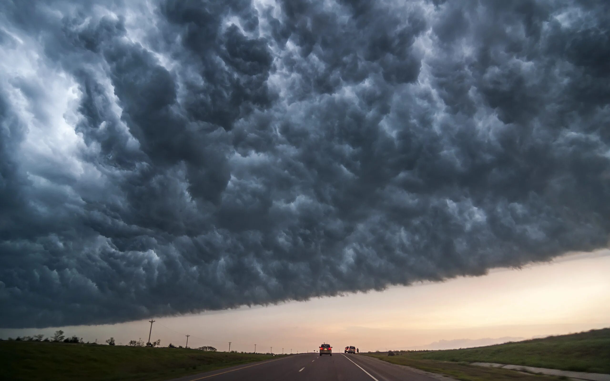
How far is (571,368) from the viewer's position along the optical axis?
38156 millimetres

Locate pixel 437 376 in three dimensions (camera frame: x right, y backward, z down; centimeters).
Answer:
(1014, -2836, 1425)

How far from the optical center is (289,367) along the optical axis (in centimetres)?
3369

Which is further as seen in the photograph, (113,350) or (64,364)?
(113,350)

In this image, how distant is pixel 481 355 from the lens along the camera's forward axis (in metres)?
64.9

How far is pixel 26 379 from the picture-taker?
84.3ft

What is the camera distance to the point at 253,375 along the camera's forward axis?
25359 mm

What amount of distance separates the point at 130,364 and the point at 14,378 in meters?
16.5

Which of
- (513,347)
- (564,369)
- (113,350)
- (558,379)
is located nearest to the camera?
(558,379)

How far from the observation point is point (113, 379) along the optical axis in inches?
1031

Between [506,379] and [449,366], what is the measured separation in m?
22.1

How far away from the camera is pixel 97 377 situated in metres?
30.7

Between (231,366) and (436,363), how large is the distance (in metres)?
32.9

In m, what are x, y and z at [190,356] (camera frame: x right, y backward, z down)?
(-18.08, -58.44, 26.24)

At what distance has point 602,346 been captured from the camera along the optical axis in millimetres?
42281

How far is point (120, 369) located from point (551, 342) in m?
62.9

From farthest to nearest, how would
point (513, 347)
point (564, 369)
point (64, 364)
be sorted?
point (513, 347), point (564, 369), point (64, 364)

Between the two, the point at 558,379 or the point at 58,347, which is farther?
the point at 58,347

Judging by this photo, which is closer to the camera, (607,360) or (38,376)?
(38,376)

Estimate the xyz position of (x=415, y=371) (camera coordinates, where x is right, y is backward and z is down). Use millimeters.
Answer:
(10055, -33625, 16463)

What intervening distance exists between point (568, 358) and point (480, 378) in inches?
1027

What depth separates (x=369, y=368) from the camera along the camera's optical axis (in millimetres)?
34594

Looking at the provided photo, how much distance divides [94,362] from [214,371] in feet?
49.9
